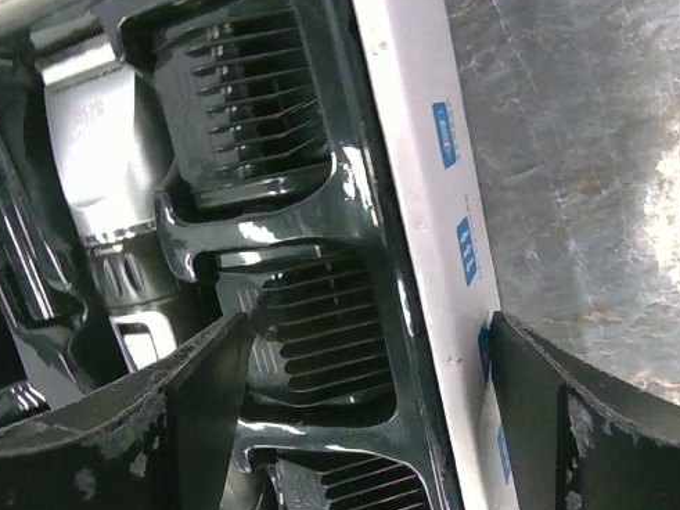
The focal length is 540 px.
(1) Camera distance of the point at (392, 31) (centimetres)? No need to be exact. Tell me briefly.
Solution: I'd say 11 cm.
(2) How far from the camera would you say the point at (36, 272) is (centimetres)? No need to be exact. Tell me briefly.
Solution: The camera is 17 cm from the point at (36, 272).
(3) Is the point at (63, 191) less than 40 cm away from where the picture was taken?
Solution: Yes
